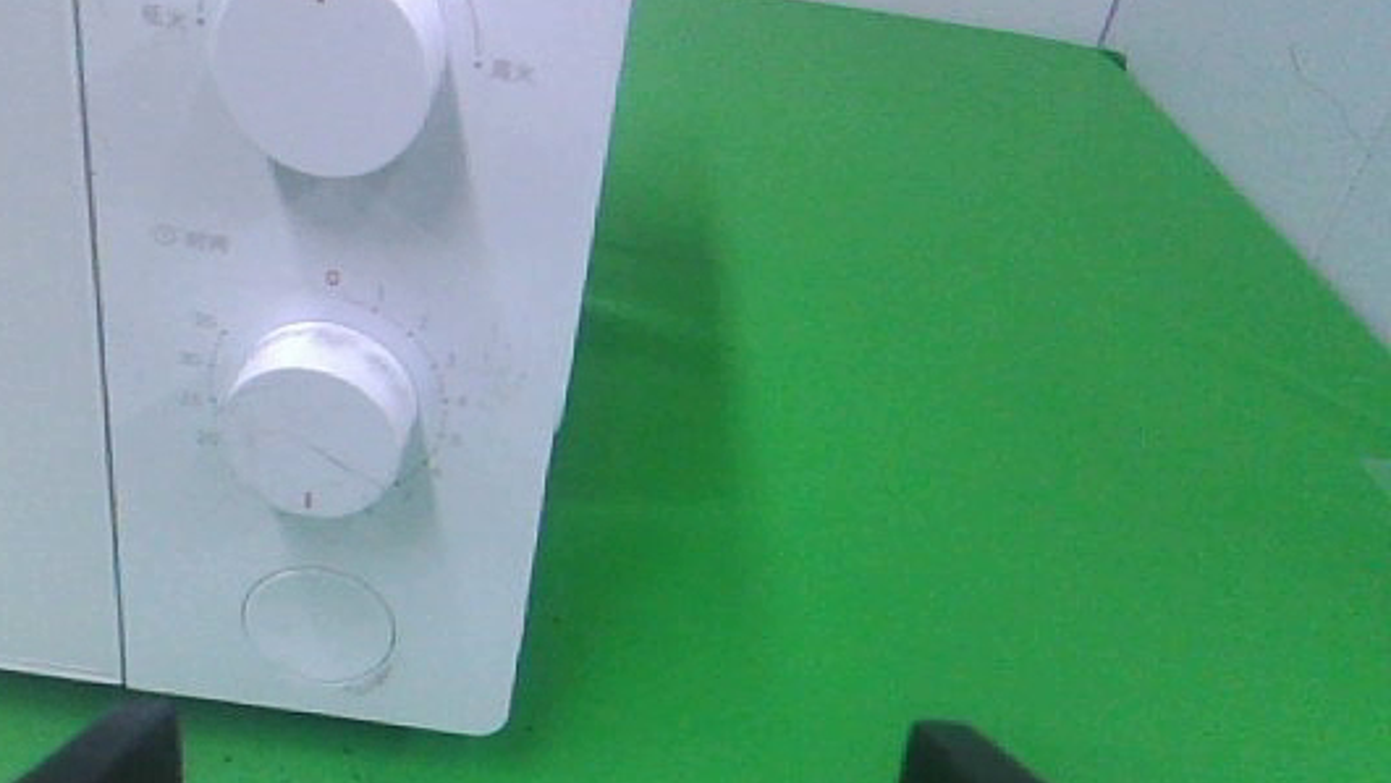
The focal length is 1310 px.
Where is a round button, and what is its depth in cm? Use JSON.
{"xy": [318, 621], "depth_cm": 30.1}
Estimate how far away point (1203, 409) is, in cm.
55.1
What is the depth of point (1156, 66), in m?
0.948
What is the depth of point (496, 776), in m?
0.330
